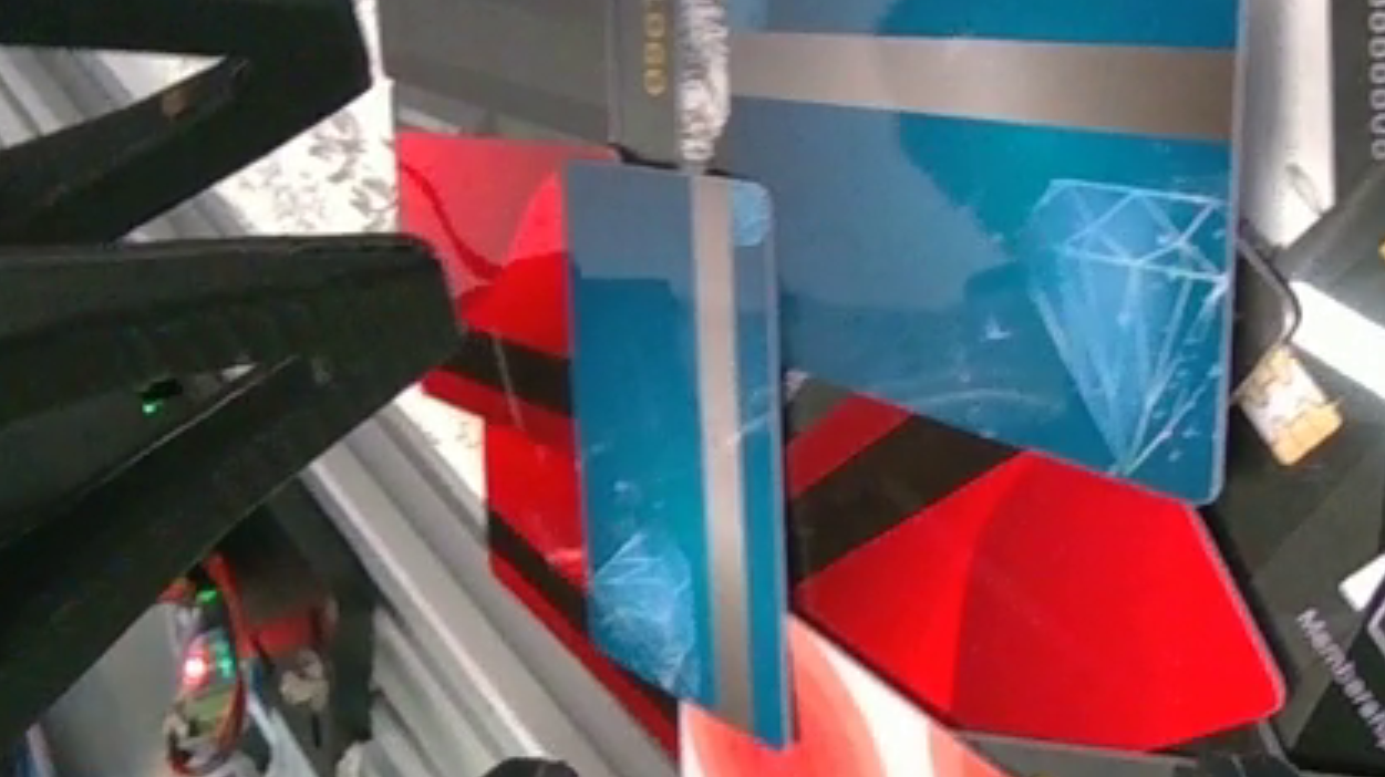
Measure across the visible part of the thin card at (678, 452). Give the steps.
Physical size ≈ 8.4 cm
Edge pixels: (668, 174), (687, 698)
Size in the image = sqrt((687 - 668)^2 + (698 - 174)^2) = 524 px
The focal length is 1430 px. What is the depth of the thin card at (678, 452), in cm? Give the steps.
Distance from the camera = focal length * physical size / size in the image = 1430 * 8.4 / 524 = 22.9 cm
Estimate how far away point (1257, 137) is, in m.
0.138
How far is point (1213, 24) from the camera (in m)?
0.134
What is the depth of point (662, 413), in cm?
22.2
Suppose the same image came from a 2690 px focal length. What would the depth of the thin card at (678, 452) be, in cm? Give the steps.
Distance from the camera = focal length * physical size / size in the image = 2690 * 8.4 / 524 = 43.1 cm
